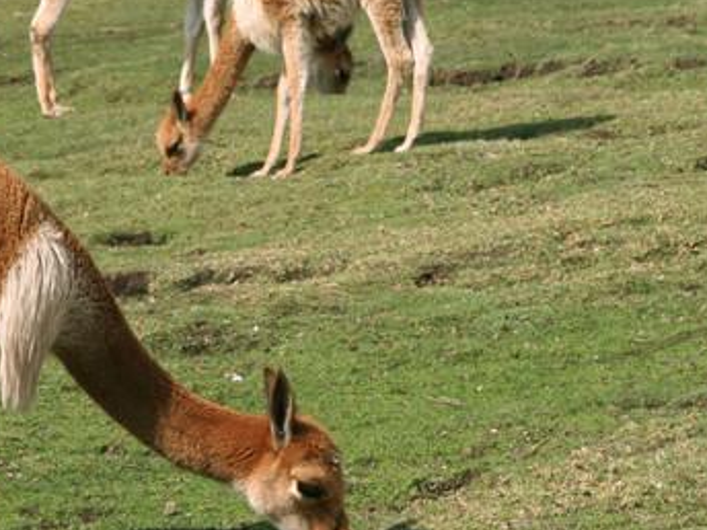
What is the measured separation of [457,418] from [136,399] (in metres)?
2.19

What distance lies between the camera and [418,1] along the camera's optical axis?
17.0m

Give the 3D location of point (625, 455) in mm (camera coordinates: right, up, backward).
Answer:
(1066, -745, -10347)

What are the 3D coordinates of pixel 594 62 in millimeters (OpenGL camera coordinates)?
(1813, 1522, -19805)

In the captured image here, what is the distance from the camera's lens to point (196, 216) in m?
15.7

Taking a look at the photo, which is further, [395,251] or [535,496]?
[395,251]

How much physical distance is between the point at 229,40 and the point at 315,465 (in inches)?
332

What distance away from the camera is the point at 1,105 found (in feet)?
68.7

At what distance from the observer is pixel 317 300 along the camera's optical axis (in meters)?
13.3

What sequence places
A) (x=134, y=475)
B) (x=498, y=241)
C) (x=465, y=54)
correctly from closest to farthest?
1. (x=134, y=475)
2. (x=498, y=241)
3. (x=465, y=54)

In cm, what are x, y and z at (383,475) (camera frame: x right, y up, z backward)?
(12, -85, -1057)

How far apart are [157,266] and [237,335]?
5.26 feet

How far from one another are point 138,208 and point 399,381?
4477 millimetres

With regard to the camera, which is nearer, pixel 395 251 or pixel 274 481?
pixel 274 481

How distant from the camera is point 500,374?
1188 cm

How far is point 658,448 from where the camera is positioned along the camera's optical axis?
10.4 metres

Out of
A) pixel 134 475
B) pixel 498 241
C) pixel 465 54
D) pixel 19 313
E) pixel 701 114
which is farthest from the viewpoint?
pixel 465 54

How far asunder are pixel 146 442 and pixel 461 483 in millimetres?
1446

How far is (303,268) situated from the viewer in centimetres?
1388

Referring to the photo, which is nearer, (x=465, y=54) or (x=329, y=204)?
(x=329, y=204)

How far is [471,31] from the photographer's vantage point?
867 inches

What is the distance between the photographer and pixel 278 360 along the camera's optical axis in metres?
12.5

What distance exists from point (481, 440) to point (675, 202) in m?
3.67
